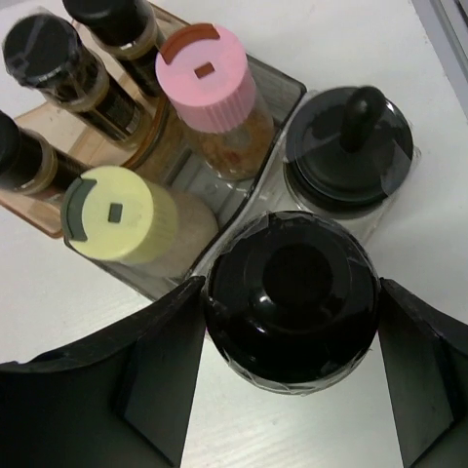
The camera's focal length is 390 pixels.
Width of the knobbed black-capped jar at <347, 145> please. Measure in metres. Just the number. 0.061
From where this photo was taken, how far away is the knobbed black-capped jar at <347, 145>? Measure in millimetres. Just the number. 170
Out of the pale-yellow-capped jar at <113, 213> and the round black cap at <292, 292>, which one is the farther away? pale-yellow-capped jar
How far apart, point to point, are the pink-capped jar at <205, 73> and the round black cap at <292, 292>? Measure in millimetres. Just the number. 131
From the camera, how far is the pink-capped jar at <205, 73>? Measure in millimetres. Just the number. 191
